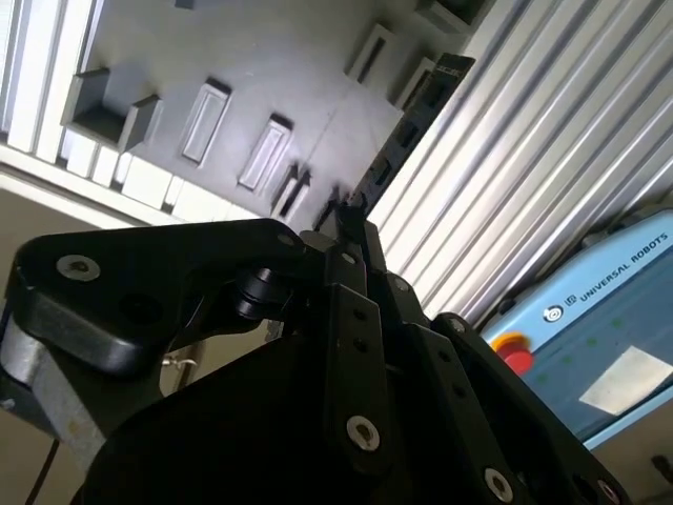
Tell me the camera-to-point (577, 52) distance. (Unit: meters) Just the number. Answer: 0.287
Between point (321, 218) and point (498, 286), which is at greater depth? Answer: point (498, 286)
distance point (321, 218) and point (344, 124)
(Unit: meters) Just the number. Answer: 0.073
